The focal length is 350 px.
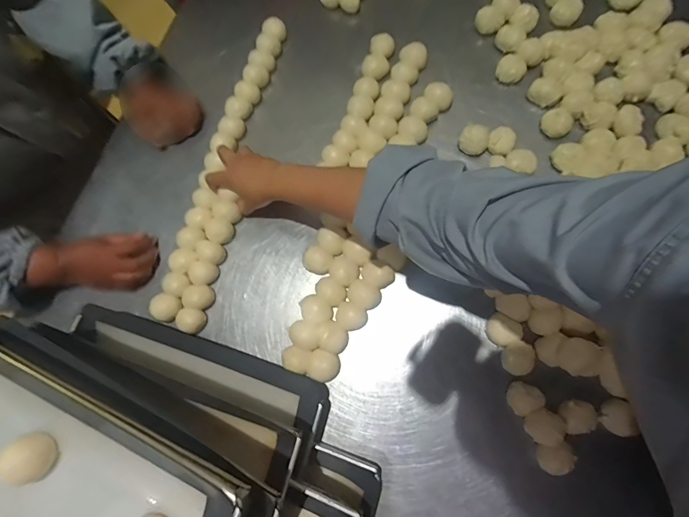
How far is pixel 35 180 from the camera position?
22.97 inches

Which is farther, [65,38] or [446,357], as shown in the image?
[65,38]

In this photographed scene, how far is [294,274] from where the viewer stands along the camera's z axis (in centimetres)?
54.7

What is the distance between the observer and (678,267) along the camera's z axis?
0.179 m

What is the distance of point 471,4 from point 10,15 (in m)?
0.726

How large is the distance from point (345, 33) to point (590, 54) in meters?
0.432

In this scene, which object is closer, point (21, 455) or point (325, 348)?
point (21, 455)

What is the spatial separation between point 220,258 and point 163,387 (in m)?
0.209

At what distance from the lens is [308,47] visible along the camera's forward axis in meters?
0.768

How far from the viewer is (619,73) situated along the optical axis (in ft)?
1.721

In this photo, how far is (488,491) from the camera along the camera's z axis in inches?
17.66

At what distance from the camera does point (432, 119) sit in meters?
0.578

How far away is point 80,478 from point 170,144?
0.508 m

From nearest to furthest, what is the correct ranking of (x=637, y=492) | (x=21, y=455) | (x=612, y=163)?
(x=21, y=455)
(x=637, y=492)
(x=612, y=163)

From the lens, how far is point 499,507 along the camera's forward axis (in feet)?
1.450

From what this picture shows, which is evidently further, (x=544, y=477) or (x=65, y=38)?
(x=65, y=38)

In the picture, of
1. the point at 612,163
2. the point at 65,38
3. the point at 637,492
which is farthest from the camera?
the point at 65,38

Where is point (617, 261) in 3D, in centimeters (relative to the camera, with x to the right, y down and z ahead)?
(16.2, 0.2, 21.0)

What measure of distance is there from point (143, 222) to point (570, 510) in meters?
0.740

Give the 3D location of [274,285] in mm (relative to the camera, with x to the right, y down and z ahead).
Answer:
(-108, 42, 548)

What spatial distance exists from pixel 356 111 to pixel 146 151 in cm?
37.7

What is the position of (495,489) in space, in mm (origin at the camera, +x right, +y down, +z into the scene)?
(191, 292, 448)

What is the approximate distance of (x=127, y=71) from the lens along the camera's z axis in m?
0.600
